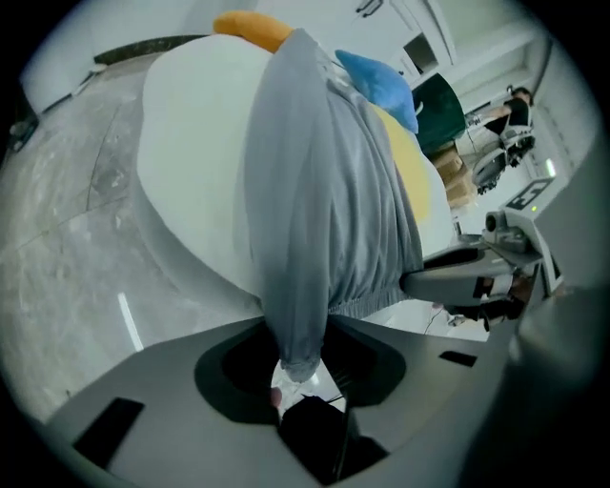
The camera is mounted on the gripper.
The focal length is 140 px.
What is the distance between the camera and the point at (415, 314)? 61.9 centimetres
